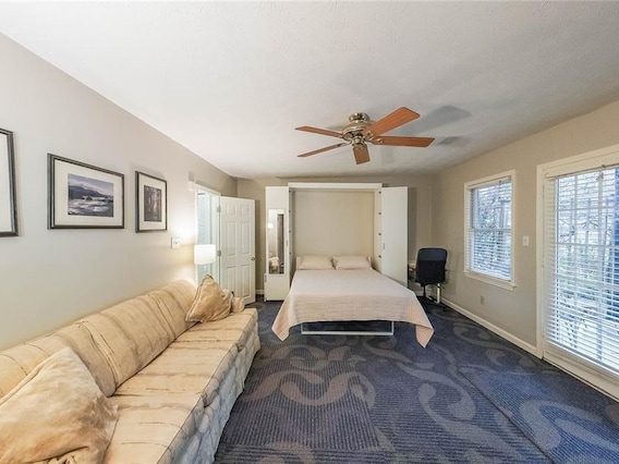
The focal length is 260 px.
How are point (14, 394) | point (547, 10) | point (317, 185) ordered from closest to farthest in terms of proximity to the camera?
point (14, 394), point (547, 10), point (317, 185)

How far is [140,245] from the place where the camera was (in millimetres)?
2314

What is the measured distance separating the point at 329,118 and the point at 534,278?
2826mm

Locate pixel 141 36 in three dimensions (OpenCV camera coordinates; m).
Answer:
(-0.89, -1.03, 1.32)

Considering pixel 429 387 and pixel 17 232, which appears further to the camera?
pixel 429 387

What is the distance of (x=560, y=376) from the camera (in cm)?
253

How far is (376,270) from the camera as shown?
5.04 meters

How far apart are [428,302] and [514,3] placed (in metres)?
4.42

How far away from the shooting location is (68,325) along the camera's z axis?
1.61m

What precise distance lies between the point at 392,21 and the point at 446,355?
10.1ft

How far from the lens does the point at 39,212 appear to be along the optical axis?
145 cm

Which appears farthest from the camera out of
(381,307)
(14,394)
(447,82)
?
(381,307)

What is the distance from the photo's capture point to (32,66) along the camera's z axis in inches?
55.5

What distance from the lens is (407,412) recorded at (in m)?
2.01

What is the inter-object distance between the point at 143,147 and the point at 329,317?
8.57 feet

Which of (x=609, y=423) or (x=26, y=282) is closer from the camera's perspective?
(x=26, y=282)

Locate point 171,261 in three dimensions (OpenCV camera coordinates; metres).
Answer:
(-1.56, 0.34, 2.83)

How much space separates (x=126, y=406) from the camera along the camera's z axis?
137 centimetres

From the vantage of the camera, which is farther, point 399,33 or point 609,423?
point 609,423

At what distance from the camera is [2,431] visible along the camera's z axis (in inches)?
35.3

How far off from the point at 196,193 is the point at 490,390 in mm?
3810

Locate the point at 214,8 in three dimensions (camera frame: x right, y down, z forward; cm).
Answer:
(-44, -103, 117)

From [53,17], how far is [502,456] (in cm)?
346
